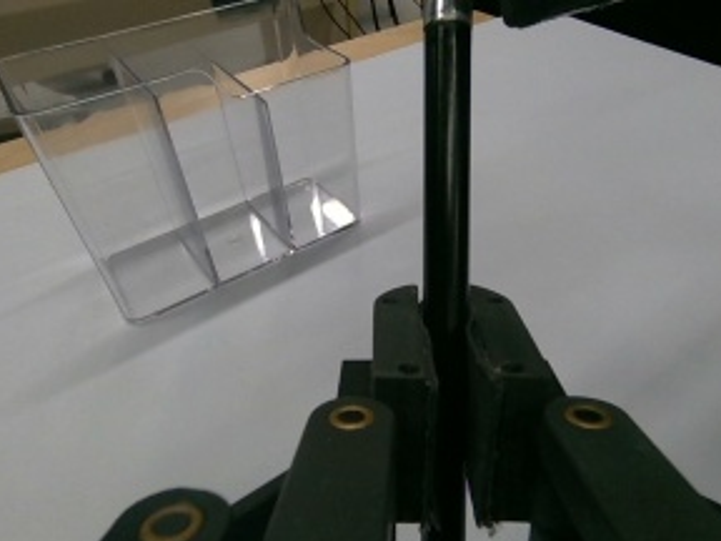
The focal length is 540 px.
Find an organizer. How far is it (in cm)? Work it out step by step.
Pixel: (186, 113)
Endpoints: (58, 197), (345, 67)
Size in the image = sqrt((345 - 58)^2 + (197 - 67)^2) = 315 px
Actual size: about 12.3 cm
Depth = focal length * actual size / size in the image = 540 * 12.3 / 315 = 21.1 cm
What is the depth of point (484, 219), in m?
0.290
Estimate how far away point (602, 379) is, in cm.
21.3
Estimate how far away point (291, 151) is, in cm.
23.7
